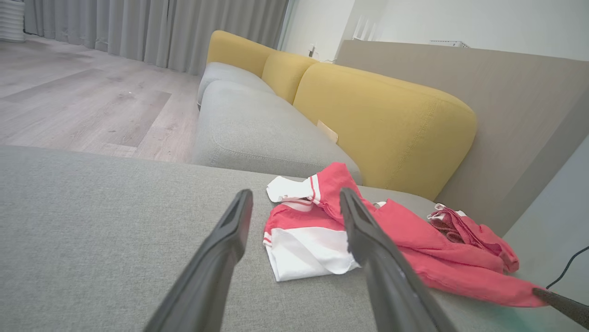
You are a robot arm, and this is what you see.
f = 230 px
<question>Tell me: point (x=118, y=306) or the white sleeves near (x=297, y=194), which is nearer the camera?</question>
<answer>point (x=118, y=306)</answer>
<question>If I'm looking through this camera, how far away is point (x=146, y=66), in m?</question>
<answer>2.802 metres</answer>
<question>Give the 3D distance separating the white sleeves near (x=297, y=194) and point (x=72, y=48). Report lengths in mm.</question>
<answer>3673 millimetres</answer>
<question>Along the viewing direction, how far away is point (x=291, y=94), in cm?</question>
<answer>171.9 centimetres</answer>
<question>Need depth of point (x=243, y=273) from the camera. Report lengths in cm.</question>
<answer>23.3 centimetres</answer>
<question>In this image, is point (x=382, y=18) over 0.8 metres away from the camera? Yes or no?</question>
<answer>yes</answer>
